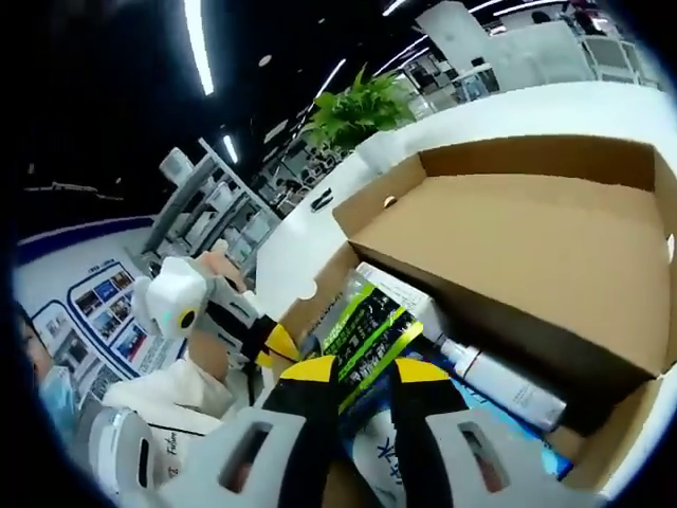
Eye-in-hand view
From the white bottle near (497, 381), how far is the lid near (529, 254)? Measure in cm. Digits only.
Answer: 8.1
From the spot at (227, 309), how far is the spot at (437, 379)? Measure in cm. Digits only.
Answer: 21.8
From the spot at (417, 418), how far is the spot at (502, 240)? Measure in cm. Digits only.
Answer: 11.1
From the spot at (490, 223), how far is the spot at (222, 391)? Measure in cm. Digits only.
Answer: 51.8
What distance is the spot at (222, 391) from the camera at? Measure in cm. Digits only.
Answer: 33.8
Give me the range from the camera to the white bottle near (497, 381). Measure in cm. Digits only.
Answer: 10.5
